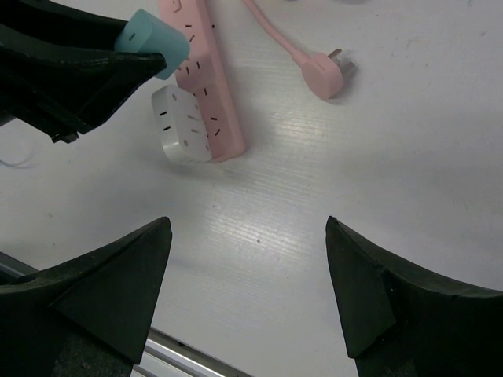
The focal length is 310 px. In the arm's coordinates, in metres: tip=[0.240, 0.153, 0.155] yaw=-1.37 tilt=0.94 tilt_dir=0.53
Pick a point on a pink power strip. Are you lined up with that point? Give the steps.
Pink power strip: pixel (201, 75)
Where the gripper would land, going straight down: (318, 206)
Gap right in the image ≈ -0.107 m
Gap up in the image ≈ 0.126 m
Image right, in the arm's axes = (cos(yaw), sin(yaw)) = (cos(-1.37), sin(-1.37)) = (0.199, -0.980)
Image up, in the arm's axes = (-sin(yaw), cos(yaw)) = (0.980, 0.199)
Move = gap right × image right + gap up × image up = -0.107 × (0.199, -0.980) + 0.126 × (0.980, 0.199) = (0.102, 0.130) m
New position = tip + move = (0.240, 0.153) + (0.102, 0.130) = (0.342, 0.283) m
Length of the move = √(0.102² + 0.130²) = 0.165 m
Lined up (within 0.02 m)? 0.165 ≥ 0.02, so no
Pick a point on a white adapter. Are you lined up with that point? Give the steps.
White adapter: pixel (184, 135)
Where the gripper would land, going straight down: (318, 206)
Gap right in the image ≈ -0.093 m
Gap up in the image ≈ 0.060 m
Image right, in the arm's axes = (cos(yaw), sin(yaw)) = (cos(-1.37), sin(-1.37)) = (0.199, -0.980)
Image up, in the arm's axes = (-sin(yaw), cos(yaw)) = (0.980, 0.199)
Move = gap right × image right + gap up × image up = -0.093 × (0.199, -0.980) + 0.060 × (0.980, 0.199) = (0.040, 0.103) m
New position = tip + move = (0.240, 0.153) + (0.040, 0.103) = (0.280, 0.256) m
Length of the move = √(0.040² + 0.103²) = 0.110 m
Lined up (within 0.02 m)? 0.110 ≥ 0.02, so no
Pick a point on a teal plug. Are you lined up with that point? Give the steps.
Teal plug: pixel (145, 34)
Where the gripper would land, going straight down: (318, 206)
Gap right in the image ≈ -0.106 m
Gap up in the image ≈ 0.133 m
Image right, in the arm's axes = (cos(yaw), sin(yaw)) = (cos(-1.37), sin(-1.37)) = (0.199, -0.980)
Image up, in the arm's axes = (-sin(yaw), cos(yaw)) = (0.980, 0.199)
Move = gap right × image right + gap up × image up = -0.106 × (0.199, -0.980) + 0.133 × (0.980, 0.199) = (0.109, 0.130) m
New position = tip + move = (0.240, 0.153) + (0.109, 0.130) = (0.349, 0.283) m
Length of the move = √(0.109² + 0.130²) = 0.170 m
Lined up (within 0.02 m)? 0.170 ≥ 0.02, so no
